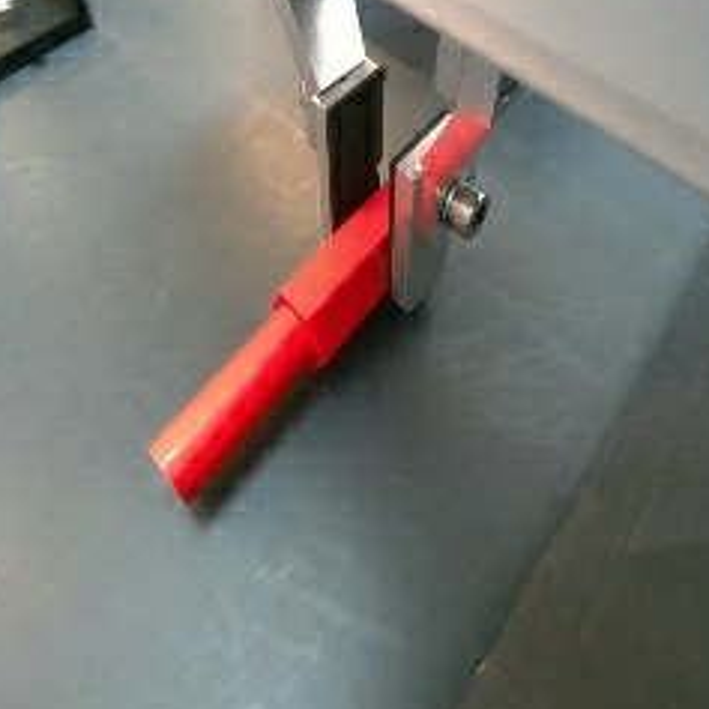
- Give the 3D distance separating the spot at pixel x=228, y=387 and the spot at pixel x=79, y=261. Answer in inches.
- 3.1 in.
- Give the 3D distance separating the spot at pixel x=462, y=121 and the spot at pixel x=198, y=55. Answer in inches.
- 6.2 in.
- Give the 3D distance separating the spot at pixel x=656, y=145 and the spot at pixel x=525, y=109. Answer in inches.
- 6.0 in.
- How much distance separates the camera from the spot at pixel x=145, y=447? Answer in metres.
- 0.135 m.
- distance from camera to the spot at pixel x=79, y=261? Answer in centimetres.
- 16.7 cm.
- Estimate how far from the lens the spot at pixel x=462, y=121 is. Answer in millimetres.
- 120 mm.
